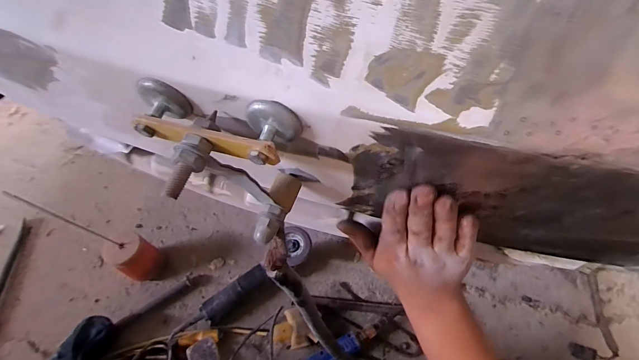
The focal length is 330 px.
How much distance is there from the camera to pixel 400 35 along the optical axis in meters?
0.150

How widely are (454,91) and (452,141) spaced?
0.088ft

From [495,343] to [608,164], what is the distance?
0.756 m

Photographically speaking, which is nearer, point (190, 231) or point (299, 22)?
point (299, 22)

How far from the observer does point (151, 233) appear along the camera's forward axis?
87.0cm

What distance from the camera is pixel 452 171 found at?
0.201 m

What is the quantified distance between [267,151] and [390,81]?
2.93 inches

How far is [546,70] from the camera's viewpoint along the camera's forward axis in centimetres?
14.6

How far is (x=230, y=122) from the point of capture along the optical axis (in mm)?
223

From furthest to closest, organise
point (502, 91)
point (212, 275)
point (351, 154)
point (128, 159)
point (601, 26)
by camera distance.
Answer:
point (212, 275)
point (128, 159)
point (351, 154)
point (502, 91)
point (601, 26)

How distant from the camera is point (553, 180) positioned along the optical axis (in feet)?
0.599

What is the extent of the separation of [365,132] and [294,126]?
0.042m

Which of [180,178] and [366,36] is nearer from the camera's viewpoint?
[366,36]

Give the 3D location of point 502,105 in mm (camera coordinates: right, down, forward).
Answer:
(89, -36, 160)

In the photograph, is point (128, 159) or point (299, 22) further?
point (128, 159)

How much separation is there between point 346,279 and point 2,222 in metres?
0.921

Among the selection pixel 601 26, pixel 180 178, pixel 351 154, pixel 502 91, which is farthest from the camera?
pixel 351 154

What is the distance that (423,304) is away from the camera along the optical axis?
0.313 m

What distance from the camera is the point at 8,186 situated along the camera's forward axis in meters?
0.926

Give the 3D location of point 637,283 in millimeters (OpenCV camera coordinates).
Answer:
(821, 268, 848)

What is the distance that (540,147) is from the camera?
0.165m

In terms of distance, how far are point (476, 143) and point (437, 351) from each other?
0.775ft

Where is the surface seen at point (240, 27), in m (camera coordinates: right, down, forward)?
(-0.040, -0.078, 0.168)
